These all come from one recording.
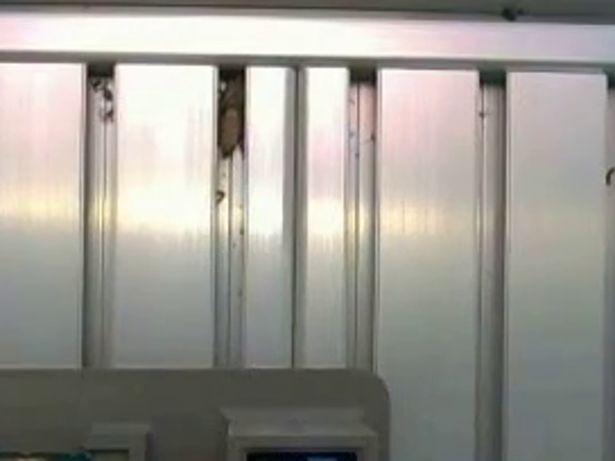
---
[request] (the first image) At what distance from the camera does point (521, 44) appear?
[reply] approximately 0.284 m
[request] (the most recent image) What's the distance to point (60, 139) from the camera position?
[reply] approximately 0.273 m
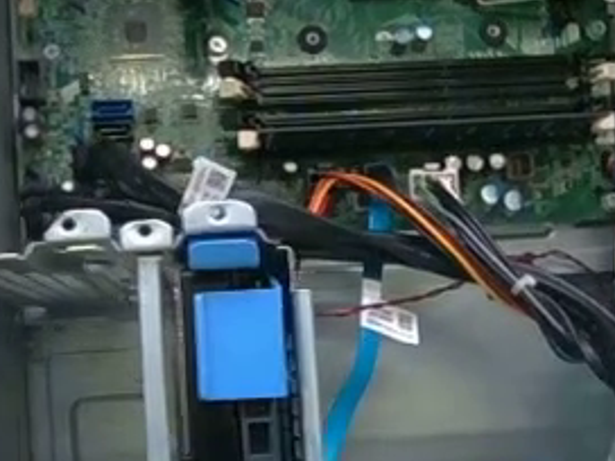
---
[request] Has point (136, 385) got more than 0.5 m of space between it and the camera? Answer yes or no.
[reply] no
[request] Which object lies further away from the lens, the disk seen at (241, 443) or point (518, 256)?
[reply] point (518, 256)
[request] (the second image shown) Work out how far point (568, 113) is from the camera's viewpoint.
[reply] approximately 0.372 m
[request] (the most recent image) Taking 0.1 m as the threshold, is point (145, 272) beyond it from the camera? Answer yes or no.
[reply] yes
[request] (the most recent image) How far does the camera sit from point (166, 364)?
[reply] approximately 0.216 m
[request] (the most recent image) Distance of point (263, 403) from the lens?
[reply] approximately 0.217 m
